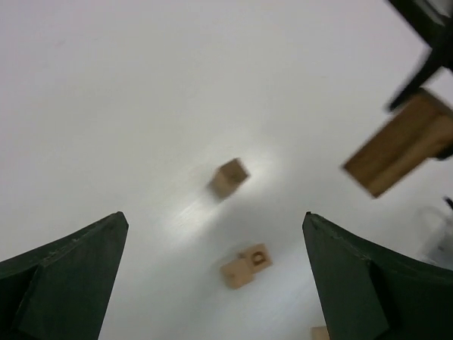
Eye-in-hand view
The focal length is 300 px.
### How far are you from the plain wood block at (232, 174)? Measure from the fingertips. (in inches)
8.5 inches away.

